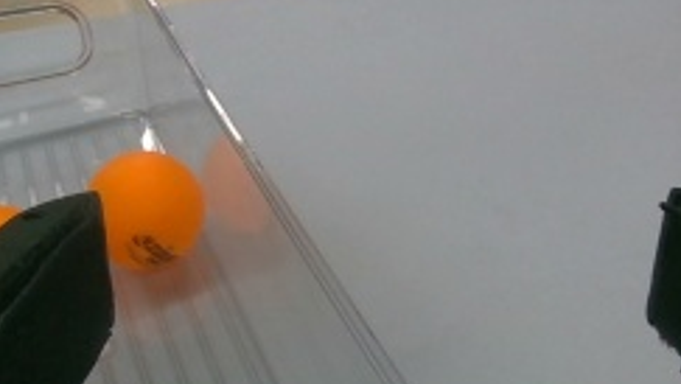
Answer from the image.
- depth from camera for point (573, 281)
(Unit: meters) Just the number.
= 0.229
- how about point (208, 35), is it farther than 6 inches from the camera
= yes
